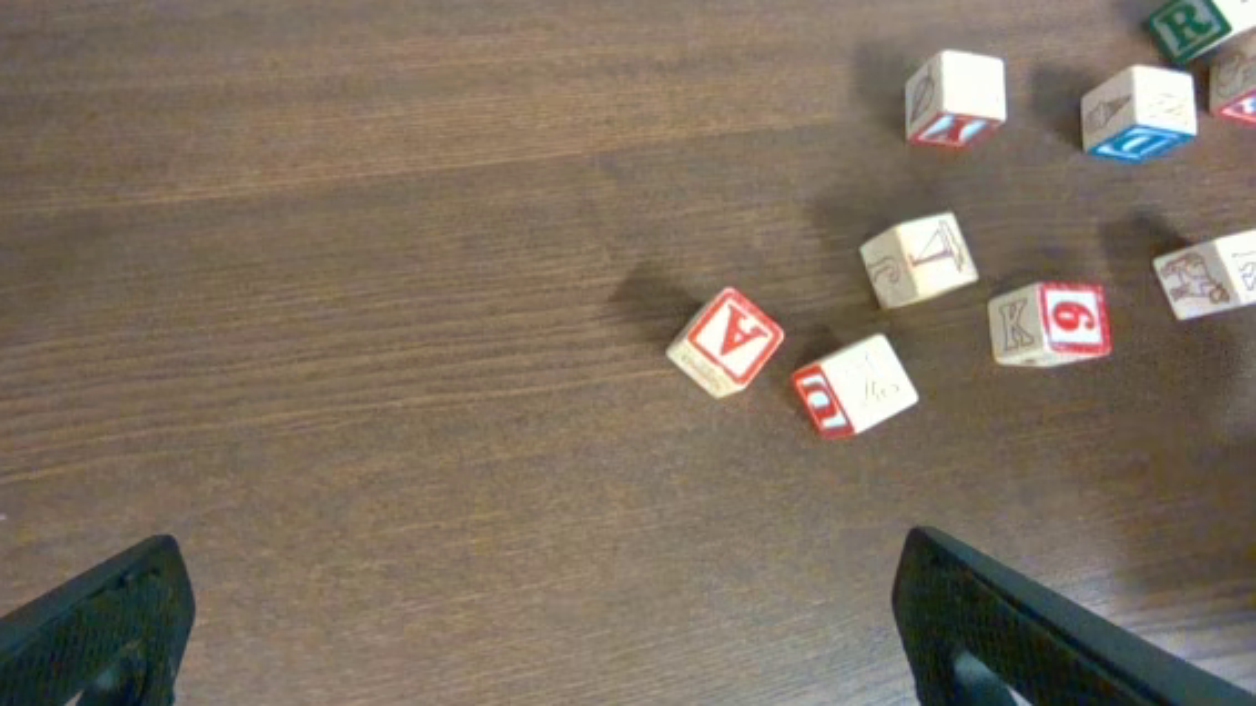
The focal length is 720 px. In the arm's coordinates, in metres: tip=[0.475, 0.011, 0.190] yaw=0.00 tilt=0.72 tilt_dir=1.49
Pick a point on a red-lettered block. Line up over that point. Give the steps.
Red-lettered block: pixel (726, 345)
Spot straight below the gripper: (507, 532)
Error right in the image: about 0.083 m
Error up in the image: about 0.070 m
Image right, in the arm's axes = (cos(yaw), sin(yaw)) = (cos(0.00), sin(0.00)) = (1.000, 0.000)
Image up, in the arm's axes = (-sin(yaw), cos(yaw)) = (0.000, 1.000)
Move = error right * image right + error up * image up = 0.083 * (1.000, 0.000) + 0.070 * (0.000, 1.000) = (0.083, 0.070) m
Goal = tip + move = (0.475, 0.011) + (0.083, 0.070) = (0.558, 0.081) m
Length of the move = sqrt(0.083^2 + 0.070^2) = 0.109 m
Already lined up (within 0.02 m)? 0.109 >= 0.02, so no
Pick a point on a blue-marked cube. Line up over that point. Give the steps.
Blue-marked cube: pixel (1139, 107)
Spot straight below the gripper: (507, 532)
Error right in the image: about 0.282 m
Error up in the image: about 0.186 m
Image right, in the arm's axes = (cos(yaw), sin(yaw)) = (cos(0.00), sin(0.00)) = (1.000, 0.000)
Image up, in the arm's axes = (-sin(yaw), cos(yaw)) = (0.000, 1.000)
Move = error right * image right + error up * image up = 0.282 * (1.000, 0.000) + 0.186 * (0.000, 1.000) = (0.282, 0.186) m
Goal = tip + move = (0.475, 0.011) + (0.282, 0.186) = (0.757, 0.197) m
Length of the move = sqrt(0.282^2 + 0.186^2) = 0.338 m
Already lined up (within 0.02 m)? 0.338 >= 0.02, so no
